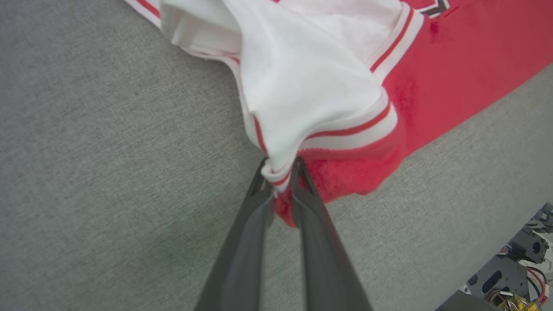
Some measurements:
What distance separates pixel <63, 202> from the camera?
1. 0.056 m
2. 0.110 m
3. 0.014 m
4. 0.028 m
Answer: 2
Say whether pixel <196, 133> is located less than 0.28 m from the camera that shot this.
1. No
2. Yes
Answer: 2
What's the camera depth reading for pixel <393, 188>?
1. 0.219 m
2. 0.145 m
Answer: 2
